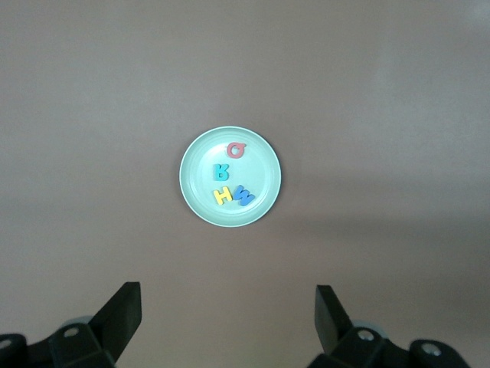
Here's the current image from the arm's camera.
Q1. whats the distance to the pale mint green plate seen at 256,172 from the gripper fingers
Round it. Don't use digits.
A1. Eighteen inches

